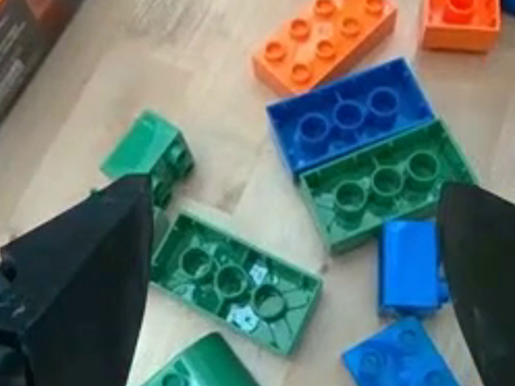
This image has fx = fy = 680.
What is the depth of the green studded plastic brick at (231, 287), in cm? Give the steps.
True span ≈ 3.3 cm
Endpoints: (215, 319), (253, 245)
Span in the image = √((253 − 215)² + (319 − 245)²) = 83 px
Distance from the camera = focal length × true span / span in the image = 680 × 3.3 / 83 = 27.0 cm
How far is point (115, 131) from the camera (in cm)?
32.3
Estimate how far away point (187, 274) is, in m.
0.275
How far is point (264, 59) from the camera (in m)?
0.310
